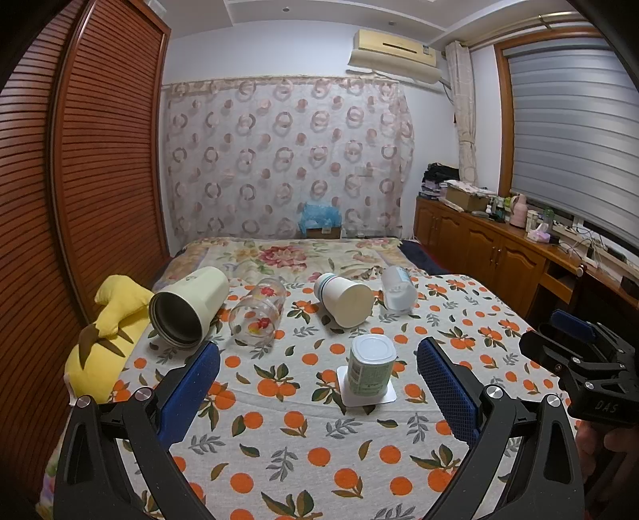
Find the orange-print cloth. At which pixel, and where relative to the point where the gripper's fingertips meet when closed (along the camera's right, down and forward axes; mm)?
(320,460), offset (1, 139, 47)

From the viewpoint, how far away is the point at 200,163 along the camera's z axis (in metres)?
1.862

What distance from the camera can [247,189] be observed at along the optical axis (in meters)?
2.043

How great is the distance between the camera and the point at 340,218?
218.6 centimetres

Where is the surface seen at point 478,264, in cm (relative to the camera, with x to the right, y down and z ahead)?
(112.9, -5.1, 148.0)

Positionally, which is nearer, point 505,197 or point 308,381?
point 308,381

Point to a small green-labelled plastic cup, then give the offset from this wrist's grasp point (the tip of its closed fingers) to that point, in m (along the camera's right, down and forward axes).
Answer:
[370,366], offset (0.049, 0.057, 0.091)

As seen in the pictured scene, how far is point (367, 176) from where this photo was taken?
2119mm

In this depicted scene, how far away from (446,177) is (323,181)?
3.785 ft

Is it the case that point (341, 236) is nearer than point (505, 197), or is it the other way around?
point (505, 197)

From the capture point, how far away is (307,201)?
2.175 metres

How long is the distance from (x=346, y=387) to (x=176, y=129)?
2401 millimetres

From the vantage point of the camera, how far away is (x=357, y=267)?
4.025ft

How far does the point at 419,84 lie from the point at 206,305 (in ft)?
8.816

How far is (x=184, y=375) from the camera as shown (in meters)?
0.081

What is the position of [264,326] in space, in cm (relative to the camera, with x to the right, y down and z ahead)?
(-8.0, 8.0, 34.7)

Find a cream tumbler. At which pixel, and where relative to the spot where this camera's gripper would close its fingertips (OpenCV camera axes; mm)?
[190,306], offset (-159, 8, 142)

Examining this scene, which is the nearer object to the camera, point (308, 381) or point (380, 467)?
point (380, 467)

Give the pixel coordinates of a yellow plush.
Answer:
[106,332]

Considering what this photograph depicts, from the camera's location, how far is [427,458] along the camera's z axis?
17.0 centimetres

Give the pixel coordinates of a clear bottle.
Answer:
[397,288]

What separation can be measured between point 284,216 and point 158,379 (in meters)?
2.063

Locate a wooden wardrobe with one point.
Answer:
(80, 180)
